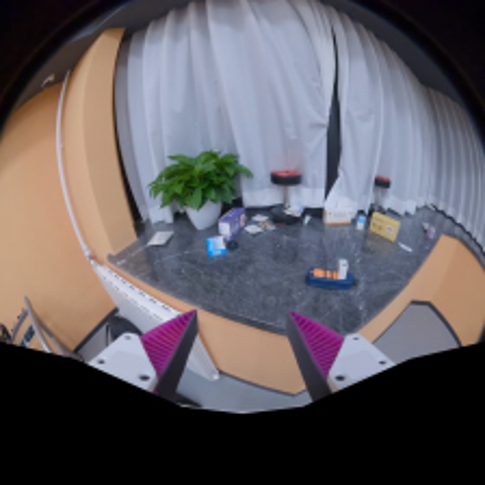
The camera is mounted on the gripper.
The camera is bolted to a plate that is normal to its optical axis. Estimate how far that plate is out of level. 58°
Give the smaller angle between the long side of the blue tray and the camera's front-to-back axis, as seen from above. 68°
